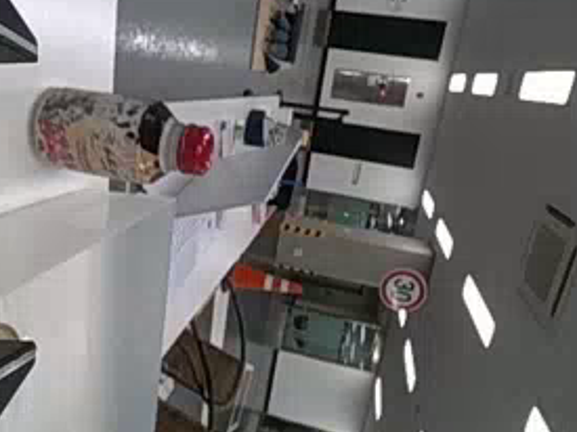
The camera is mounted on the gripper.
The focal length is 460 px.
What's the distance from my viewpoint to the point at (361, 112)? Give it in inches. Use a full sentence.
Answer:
The depth of the point at (361, 112) is 399.6 inches.
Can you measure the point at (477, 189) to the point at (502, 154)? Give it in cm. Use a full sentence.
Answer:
The real-world distance between the point at (477, 189) and the point at (502, 154) is approximately 82.9 centimeters.
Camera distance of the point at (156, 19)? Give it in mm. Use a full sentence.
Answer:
The camera is separated from the point at (156, 19) by 2428 millimeters.
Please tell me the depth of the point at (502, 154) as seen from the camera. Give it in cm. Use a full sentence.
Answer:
The distance from the camera to the point at (502, 154) is 566.4 centimeters.
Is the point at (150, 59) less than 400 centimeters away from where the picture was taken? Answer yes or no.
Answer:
Yes
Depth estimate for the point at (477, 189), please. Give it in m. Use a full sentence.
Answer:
The camera is separated from the point at (477, 189) by 6.398 meters.
